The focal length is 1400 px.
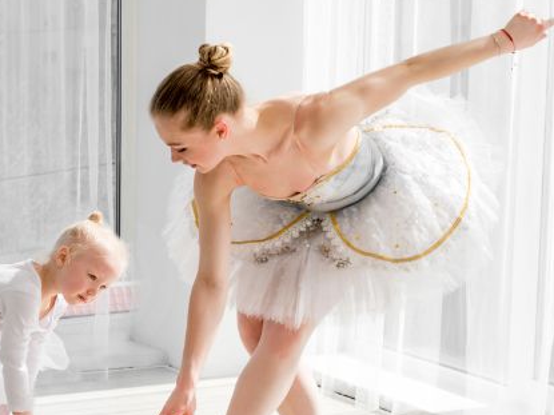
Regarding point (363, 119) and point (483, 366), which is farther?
point (483, 366)

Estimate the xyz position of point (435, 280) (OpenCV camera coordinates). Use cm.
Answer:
(37, 17, 330)

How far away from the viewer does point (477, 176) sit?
3.44 m

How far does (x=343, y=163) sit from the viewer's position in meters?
3.25

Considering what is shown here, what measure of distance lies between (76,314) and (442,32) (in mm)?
1688

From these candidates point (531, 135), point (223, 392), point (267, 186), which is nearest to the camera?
point (267, 186)

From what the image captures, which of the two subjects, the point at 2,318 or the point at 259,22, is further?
the point at 259,22

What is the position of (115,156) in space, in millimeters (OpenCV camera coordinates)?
(-600, -188, 5191)

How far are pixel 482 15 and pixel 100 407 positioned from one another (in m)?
1.71

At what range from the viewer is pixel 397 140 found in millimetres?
3407

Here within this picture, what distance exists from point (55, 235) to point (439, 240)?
1922mm

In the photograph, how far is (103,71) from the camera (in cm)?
486

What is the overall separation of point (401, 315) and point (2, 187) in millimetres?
1431

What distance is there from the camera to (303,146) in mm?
3123

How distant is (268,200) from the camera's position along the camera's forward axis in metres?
3.41

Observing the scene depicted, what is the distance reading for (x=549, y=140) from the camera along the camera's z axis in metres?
3.80

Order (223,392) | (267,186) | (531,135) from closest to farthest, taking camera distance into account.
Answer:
(267,186) → (531,135) → (223,392)

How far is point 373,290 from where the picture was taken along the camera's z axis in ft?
10.7

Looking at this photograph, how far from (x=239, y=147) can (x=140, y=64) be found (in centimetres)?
217

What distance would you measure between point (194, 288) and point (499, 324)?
47.6 inches

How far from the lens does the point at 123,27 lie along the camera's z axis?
5131mm

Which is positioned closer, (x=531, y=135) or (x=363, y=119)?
(x=363, y=119)

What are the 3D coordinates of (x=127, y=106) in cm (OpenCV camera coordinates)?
(-56, -38, 520)
